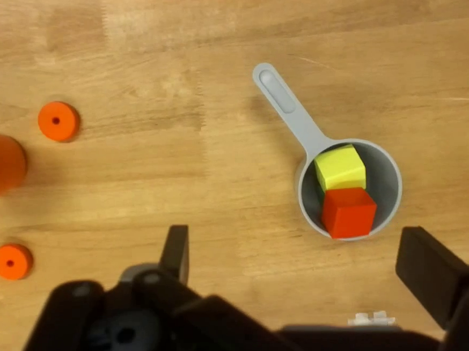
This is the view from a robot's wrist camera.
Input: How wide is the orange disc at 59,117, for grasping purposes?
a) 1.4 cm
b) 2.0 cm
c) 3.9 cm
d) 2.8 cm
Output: c
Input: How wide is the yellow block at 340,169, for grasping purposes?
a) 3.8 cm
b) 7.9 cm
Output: a
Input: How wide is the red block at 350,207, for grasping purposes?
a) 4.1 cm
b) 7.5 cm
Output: a
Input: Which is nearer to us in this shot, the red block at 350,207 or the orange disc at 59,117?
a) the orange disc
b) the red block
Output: b
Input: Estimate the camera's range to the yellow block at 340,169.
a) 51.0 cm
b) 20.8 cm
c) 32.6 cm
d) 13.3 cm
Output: c
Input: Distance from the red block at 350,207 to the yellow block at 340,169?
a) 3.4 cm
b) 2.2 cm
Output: a
